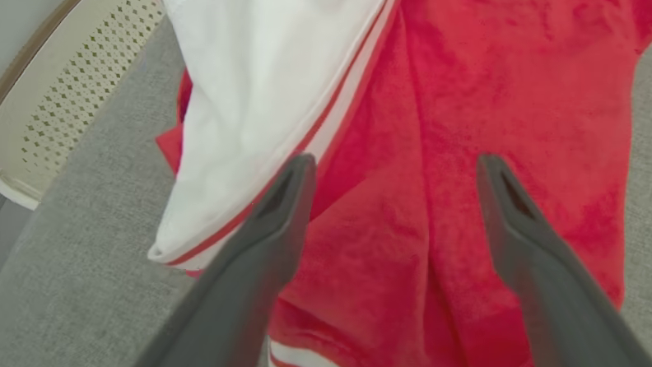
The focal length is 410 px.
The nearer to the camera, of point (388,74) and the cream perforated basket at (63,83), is point (388,74).
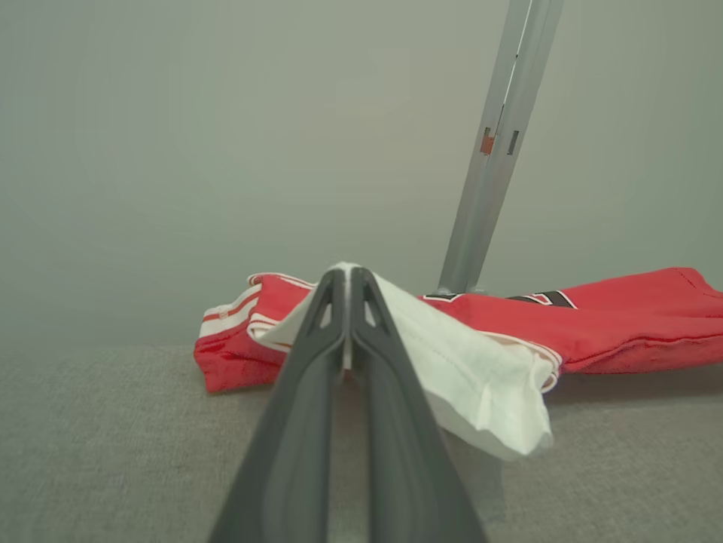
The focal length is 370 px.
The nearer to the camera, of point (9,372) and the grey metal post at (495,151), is point (9,372).
